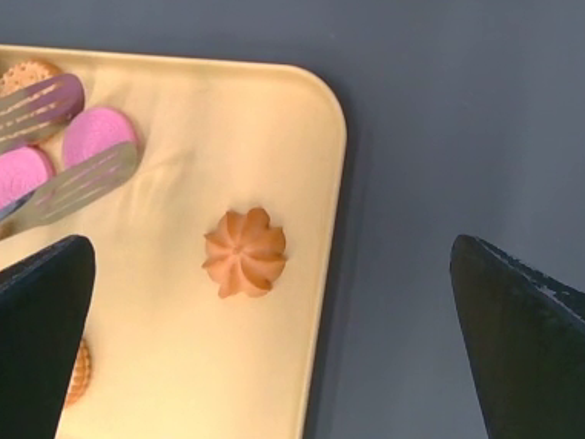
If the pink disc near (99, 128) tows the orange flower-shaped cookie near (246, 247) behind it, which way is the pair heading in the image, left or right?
left
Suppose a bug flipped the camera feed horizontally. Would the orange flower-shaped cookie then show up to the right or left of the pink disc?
left
